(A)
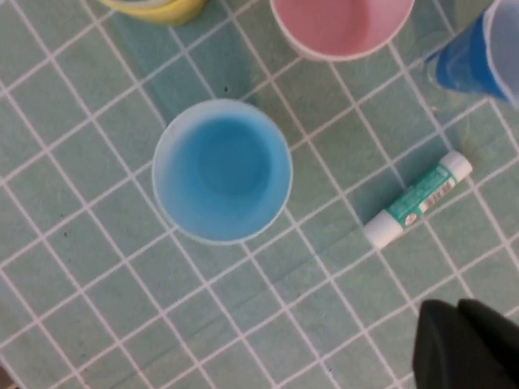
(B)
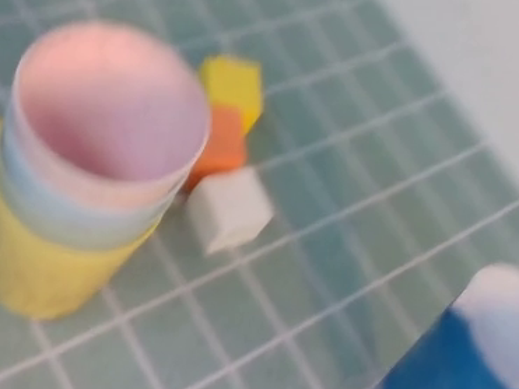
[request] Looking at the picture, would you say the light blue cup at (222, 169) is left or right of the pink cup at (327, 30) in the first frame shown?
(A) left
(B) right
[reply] A
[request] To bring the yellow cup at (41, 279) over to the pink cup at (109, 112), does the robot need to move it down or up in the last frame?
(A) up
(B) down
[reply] A
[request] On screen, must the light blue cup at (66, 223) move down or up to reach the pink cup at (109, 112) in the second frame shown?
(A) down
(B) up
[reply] B
